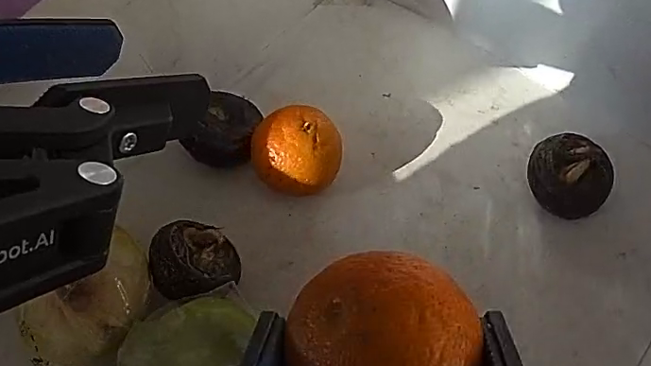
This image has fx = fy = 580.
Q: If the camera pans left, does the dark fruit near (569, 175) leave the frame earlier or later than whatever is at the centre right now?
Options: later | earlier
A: earlier
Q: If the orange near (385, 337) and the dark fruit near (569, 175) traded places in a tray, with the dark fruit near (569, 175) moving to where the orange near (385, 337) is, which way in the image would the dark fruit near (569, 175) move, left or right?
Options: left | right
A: left
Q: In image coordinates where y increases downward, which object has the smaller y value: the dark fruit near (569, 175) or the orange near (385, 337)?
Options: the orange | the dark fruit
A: the dark fruit
